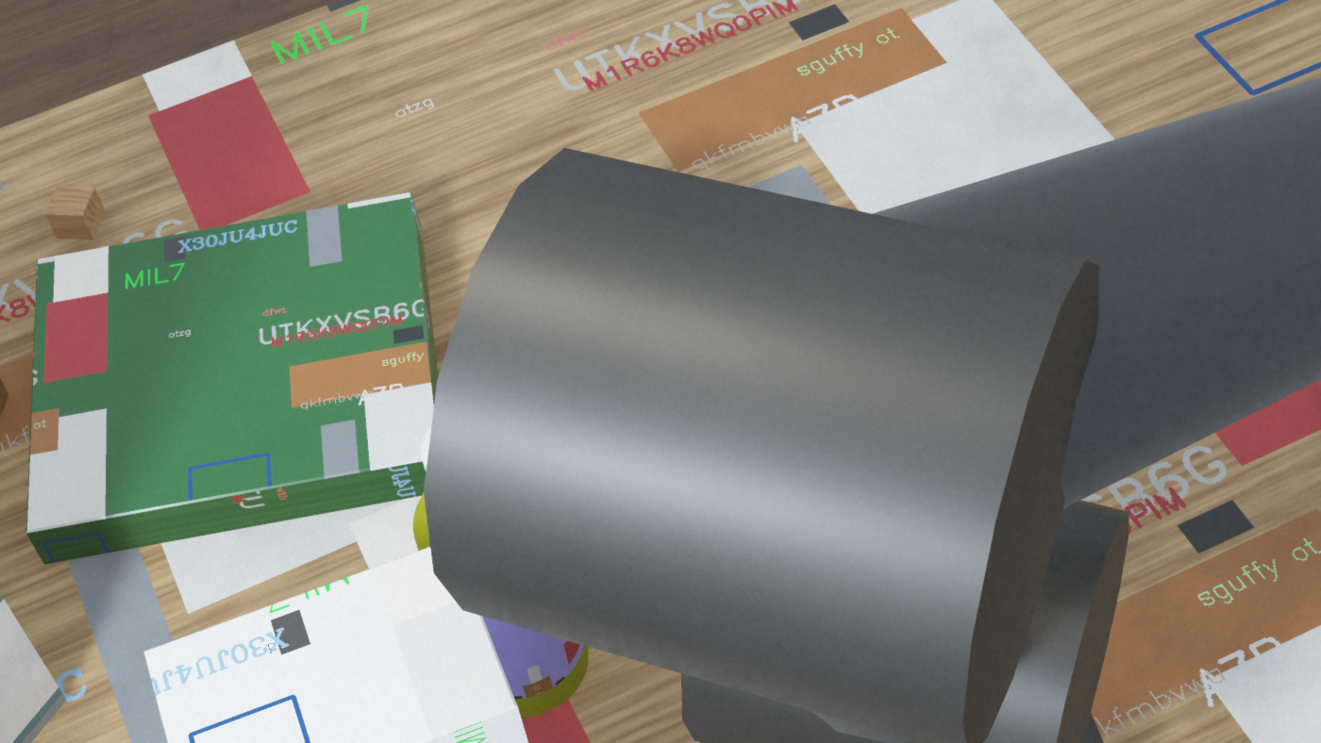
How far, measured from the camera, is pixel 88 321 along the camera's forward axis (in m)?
0.972

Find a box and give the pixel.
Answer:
[229,378]

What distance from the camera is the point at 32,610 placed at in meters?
0.907

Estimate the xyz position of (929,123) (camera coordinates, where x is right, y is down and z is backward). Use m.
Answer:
(0.128, -0.118, -1.032)

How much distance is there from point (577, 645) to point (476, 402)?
1.362ft

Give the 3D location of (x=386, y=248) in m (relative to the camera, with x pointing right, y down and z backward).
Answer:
(-0.124, -0.056, -0.981)

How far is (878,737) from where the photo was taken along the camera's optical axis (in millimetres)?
652

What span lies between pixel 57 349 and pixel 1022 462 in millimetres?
636

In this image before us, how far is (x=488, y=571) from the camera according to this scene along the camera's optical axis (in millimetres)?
458

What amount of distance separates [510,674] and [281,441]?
16.2 cm

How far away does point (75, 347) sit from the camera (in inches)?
37.89

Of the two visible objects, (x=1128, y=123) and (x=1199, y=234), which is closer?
(x=1199, y=234)

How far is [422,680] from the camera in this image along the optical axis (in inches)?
26.29

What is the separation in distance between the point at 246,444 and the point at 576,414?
510mm

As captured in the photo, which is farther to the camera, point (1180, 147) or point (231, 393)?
point (231, 393)

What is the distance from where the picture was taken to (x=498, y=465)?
443 millimetres

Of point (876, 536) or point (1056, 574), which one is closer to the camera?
point (876, 536)

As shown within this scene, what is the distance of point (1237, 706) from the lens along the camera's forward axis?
0.825m
